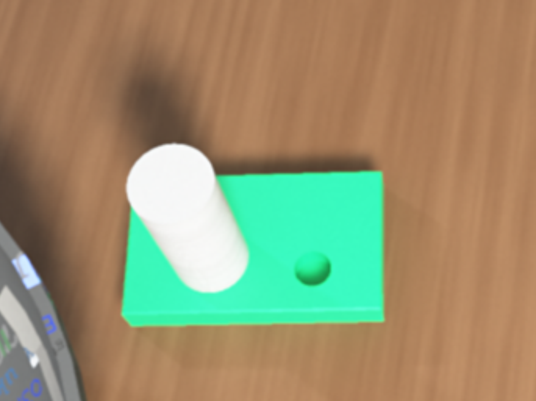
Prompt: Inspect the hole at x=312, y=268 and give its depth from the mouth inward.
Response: around 0.6 centimeters

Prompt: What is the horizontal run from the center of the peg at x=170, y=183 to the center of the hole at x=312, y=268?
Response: around 2.6 centimeters

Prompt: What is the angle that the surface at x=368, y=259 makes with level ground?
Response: around 0°

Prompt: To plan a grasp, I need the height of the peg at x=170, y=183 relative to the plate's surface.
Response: around 4.3 centimeters

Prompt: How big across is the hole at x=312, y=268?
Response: around 1.0 centimeters

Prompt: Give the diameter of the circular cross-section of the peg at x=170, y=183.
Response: around 1.9 centimeters

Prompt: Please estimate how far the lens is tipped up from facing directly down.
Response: around 27°

